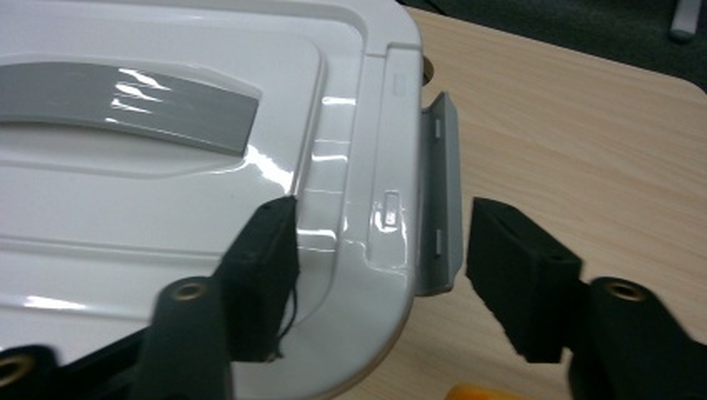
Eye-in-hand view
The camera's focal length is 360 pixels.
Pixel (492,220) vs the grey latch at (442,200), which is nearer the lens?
pixel (492,220)
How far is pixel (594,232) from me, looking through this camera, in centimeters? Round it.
~25 centimeters
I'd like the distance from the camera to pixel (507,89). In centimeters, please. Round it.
~31 centimeters
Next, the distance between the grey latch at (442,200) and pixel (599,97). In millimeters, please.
~260 millimeters
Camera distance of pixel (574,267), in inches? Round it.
~3 inches
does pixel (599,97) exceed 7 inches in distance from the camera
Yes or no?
yes
